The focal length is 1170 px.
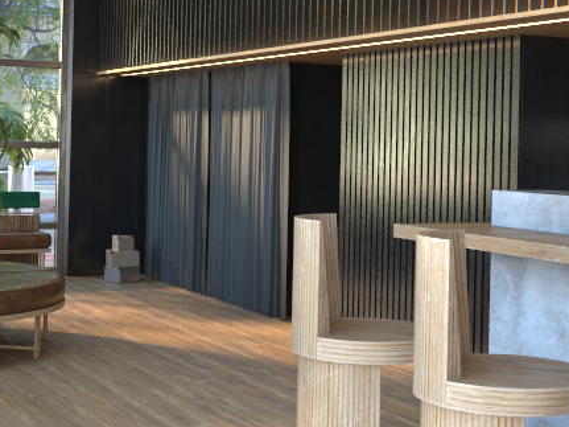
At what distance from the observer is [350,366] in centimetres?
407

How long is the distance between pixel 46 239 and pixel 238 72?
268 centimetres

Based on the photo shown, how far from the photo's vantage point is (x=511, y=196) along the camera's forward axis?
193 inches

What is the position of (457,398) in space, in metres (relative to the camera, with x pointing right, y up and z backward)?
(0.49, -0.52, -3.36)

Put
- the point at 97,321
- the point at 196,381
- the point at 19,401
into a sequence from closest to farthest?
the point at 19,401 < the point at 196,381 < the point at 97,321

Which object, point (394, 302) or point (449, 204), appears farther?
point (394, 302)

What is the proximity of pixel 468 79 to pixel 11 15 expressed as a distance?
607 cm

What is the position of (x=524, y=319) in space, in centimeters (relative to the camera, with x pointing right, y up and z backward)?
(99, -43, -485)

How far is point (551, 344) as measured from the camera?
4702mm

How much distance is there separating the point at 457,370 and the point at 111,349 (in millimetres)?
4690

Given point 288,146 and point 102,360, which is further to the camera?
point 288,146

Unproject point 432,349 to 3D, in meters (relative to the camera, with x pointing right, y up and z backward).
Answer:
(0.43, -0.39, -3.43)

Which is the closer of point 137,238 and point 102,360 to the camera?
point 102,360

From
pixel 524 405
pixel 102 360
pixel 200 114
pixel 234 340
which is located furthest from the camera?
pixel 200 114

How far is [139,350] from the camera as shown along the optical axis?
25.5 ft

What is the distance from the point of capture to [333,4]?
7.47 metres

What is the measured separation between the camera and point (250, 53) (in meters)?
8.53

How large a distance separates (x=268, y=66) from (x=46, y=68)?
331 cm

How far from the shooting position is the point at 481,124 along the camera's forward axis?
693 cm

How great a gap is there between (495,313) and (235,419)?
157cm

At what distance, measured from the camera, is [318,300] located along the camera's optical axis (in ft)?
13.4

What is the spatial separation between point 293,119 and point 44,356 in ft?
9.70

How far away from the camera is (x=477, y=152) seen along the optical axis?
697cm
